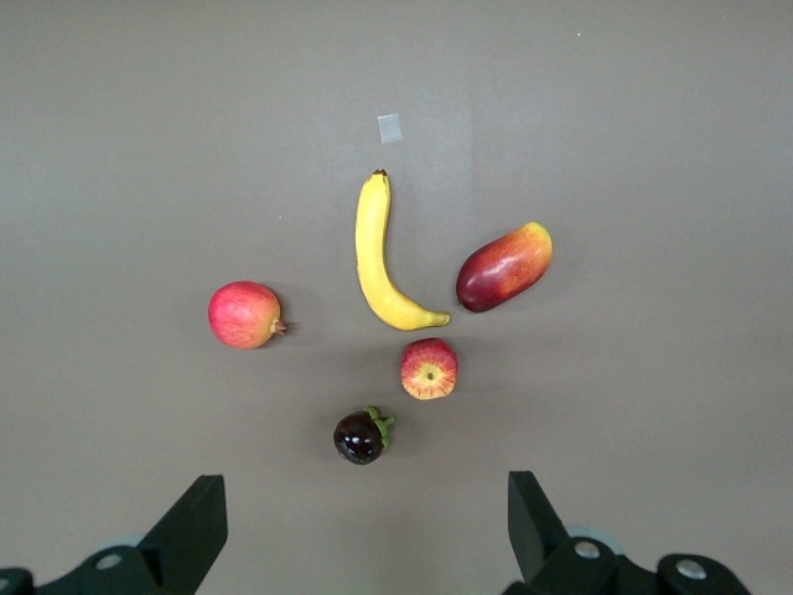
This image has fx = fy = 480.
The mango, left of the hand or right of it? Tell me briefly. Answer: Easy: right.
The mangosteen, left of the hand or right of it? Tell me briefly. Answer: Easy: left.
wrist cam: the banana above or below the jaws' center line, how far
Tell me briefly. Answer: Moving 8.0 centimetres up aligns it.
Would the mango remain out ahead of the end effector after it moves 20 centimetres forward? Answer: Yes
